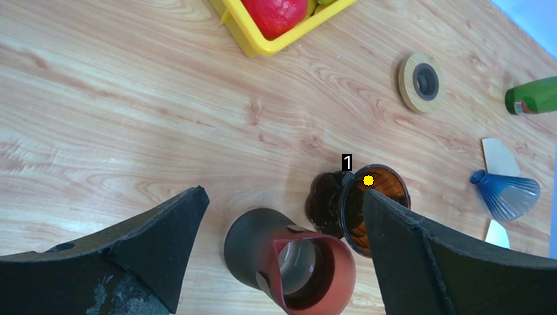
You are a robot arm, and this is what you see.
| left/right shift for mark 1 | Right: 10.5 cm. |
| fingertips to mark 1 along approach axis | 12.0 cm. |
